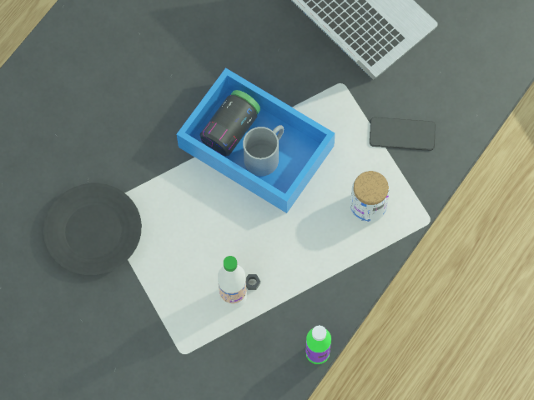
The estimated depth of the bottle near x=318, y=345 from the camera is 10.9 feet.
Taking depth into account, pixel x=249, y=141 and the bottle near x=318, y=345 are 1.7 feet apart.
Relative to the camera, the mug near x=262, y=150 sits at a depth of 11.9 feet.
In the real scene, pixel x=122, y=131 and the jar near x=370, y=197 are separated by 2.0 feet, point to point.
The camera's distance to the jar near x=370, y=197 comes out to 11.3 feet.
